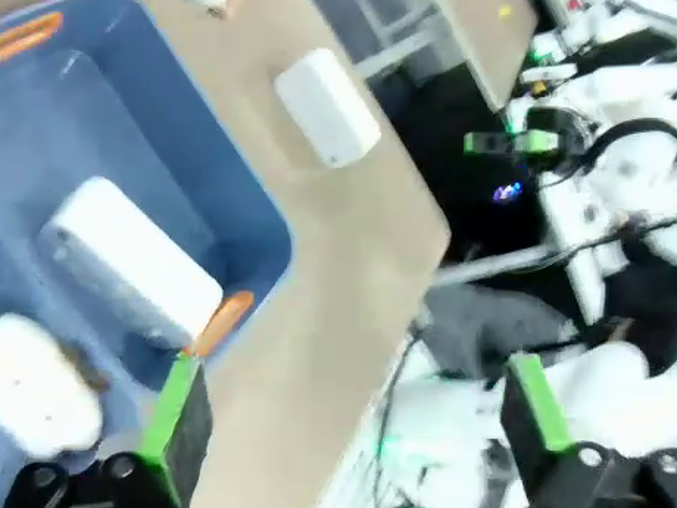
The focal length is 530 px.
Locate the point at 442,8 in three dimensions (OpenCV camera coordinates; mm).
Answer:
(324, -755, 1511)

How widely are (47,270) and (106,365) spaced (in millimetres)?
117

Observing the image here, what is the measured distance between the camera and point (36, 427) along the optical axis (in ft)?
0.95

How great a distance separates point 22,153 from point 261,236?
0.701 feet

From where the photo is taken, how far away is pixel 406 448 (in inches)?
33.05

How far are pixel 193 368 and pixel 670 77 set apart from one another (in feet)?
5.66

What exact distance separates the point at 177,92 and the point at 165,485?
37.5 cm

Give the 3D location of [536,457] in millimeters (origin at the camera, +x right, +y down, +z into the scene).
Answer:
(43, 45, 107)

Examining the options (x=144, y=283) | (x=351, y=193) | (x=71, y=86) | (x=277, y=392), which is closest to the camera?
(x=144, y=283)

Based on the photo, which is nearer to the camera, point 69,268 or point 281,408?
point 69,268

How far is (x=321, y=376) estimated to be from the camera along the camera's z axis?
0.57 metres

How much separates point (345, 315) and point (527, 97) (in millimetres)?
1484

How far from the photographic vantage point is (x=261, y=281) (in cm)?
43.7

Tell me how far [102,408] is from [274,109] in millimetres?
398

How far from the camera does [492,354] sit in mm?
2819

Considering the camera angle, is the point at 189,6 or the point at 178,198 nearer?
the point at 178,198

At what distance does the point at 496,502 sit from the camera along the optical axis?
1.12 m

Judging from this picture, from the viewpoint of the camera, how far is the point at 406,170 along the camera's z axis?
808mm

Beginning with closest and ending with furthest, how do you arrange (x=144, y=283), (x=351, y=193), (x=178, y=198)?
(x=144, y=283) < (x=178, y=198) < (x=351, y=193)

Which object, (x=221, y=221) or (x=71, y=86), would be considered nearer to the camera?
(x=71, y=86)

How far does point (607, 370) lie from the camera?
70.0cm

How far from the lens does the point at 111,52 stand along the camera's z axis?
1.349 feet

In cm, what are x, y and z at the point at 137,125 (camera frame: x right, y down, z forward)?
(-18.1, -11.4, 44.8)
